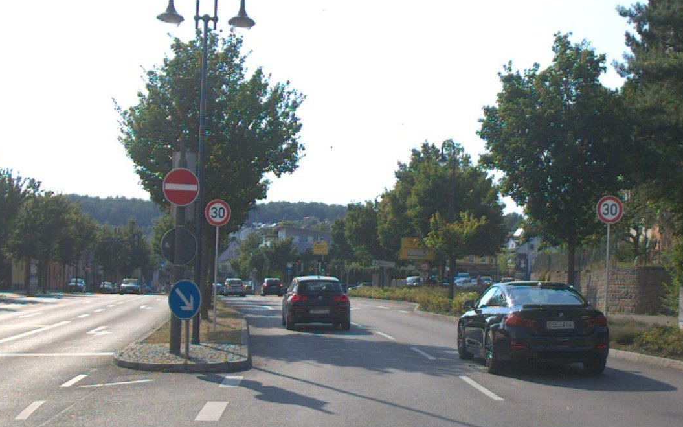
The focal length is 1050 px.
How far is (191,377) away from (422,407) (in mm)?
4377

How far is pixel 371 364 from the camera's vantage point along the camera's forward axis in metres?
17.7

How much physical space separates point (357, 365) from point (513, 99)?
1192 centimetres

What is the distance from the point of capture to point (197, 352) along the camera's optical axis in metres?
17.8

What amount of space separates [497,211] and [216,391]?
3903cm

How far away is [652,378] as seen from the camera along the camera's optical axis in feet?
49.8

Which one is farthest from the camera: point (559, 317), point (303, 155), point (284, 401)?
point (303, 155)

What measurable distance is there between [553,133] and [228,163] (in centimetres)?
887

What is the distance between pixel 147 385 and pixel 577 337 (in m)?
6.15

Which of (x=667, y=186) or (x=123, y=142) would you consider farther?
(x=123, y=142)

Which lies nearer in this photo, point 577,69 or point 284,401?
point 284,401

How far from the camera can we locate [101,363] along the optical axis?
670 inches

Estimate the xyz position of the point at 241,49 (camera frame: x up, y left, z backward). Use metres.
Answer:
(4.42, 2.82, -30.06)

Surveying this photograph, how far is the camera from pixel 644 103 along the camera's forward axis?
26764 millimetres

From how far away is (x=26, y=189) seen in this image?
63.7 meters

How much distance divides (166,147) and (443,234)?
642 inches

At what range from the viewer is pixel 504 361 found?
1572 centimetres

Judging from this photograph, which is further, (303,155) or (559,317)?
(303,155)

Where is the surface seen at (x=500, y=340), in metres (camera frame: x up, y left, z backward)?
(-1.85, -2.43, -15.89)

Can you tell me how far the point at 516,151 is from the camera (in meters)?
25.5

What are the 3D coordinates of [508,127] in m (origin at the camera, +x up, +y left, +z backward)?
(2.04, -4.15, -26.02)

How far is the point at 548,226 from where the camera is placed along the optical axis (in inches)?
1036

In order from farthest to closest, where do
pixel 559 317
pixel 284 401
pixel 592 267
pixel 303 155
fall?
pixel 592 267, pixel 303 155, pixel 559 317, pixel 284 401
